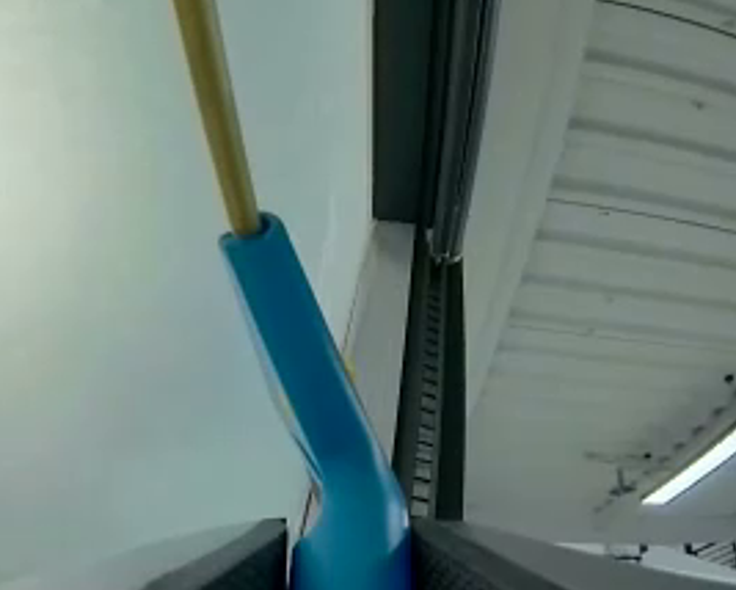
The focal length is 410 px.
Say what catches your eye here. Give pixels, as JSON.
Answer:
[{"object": "blue squeegee", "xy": [290, 348]}]

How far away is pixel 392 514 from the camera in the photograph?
0.09 m

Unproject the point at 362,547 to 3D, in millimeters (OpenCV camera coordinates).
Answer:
(-1, 59, 87)

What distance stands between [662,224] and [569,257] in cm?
43.3

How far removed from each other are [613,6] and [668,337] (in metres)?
1.70

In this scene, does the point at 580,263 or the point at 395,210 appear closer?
the point at 395,210

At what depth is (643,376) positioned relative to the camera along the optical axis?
2.23 m

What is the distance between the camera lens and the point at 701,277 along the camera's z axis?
171.5 cm

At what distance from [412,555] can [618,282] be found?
2.09 metres

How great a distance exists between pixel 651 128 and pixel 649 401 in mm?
1835

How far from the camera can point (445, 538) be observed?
0.269 feet

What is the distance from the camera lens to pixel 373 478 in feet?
0.31

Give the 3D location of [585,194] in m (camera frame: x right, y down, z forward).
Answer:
(0.868, -0.410, 1.551)

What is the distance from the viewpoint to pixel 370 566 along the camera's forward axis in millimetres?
84

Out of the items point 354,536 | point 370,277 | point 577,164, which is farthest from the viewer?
point 577,164

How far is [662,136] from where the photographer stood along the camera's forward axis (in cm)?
133.1

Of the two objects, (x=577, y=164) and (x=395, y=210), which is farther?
(x=577, y=164)

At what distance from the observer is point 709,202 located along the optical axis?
4.798 feet
